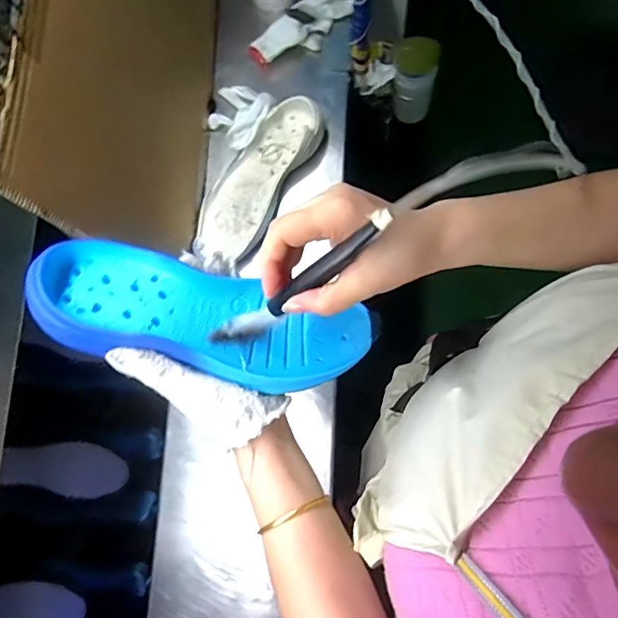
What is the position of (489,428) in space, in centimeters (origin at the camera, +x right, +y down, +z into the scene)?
(10.0, 6.6, 26.5)

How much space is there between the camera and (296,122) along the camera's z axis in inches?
30.07

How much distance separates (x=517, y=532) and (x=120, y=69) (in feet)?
2.168

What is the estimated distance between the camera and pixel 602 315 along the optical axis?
0.851 ft

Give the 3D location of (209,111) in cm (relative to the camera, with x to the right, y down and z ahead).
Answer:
(-15.8, -31.8, 82.7)

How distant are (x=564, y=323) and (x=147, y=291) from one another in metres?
0.285

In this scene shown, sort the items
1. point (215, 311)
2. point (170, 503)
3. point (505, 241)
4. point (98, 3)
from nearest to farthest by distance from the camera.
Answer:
1. point (505, 241)
2. point (215, 311)
3. point (98, 3)
4. point (170, 503)

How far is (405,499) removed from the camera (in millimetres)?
294

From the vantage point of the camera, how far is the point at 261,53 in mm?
799

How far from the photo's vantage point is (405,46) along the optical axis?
2.698 ft

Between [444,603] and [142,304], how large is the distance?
277 mm

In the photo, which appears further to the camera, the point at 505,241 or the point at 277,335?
the point at 277,335

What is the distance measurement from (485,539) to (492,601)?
0.030 meters

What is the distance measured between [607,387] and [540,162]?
0.144 m

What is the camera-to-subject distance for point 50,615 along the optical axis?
2.282ft

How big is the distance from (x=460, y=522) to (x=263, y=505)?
0.543ft

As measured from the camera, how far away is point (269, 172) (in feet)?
2.476

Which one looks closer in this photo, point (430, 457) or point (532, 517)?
point (532, 517)

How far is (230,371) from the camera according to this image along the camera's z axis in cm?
36.5

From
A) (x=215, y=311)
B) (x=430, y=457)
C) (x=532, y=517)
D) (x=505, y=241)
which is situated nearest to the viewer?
(x=532, y=517)

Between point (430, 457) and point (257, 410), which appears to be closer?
point (430, 457)

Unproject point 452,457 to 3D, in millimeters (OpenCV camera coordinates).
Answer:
(84, 88, 281)

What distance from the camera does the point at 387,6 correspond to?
3.567ft
